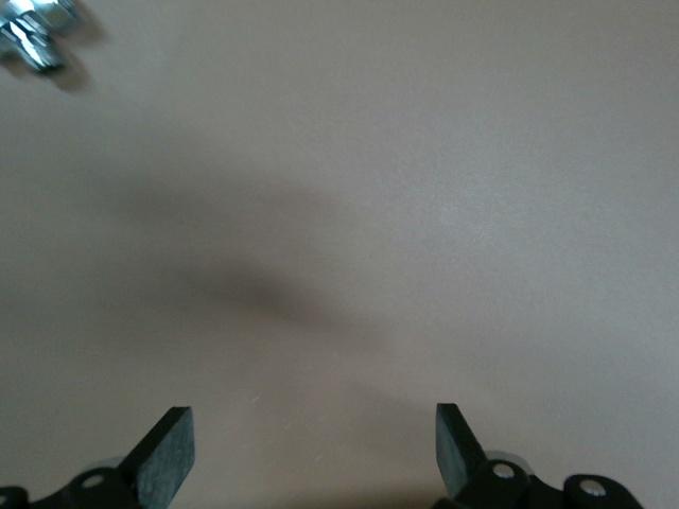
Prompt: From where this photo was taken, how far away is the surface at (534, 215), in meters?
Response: 0.267

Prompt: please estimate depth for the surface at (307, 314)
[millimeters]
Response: 274

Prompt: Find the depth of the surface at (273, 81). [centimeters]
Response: 24.5

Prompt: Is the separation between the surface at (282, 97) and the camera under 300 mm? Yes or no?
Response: Yes.

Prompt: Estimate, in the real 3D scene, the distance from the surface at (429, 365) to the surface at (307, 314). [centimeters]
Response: 9.2

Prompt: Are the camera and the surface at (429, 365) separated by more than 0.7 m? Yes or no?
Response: No.

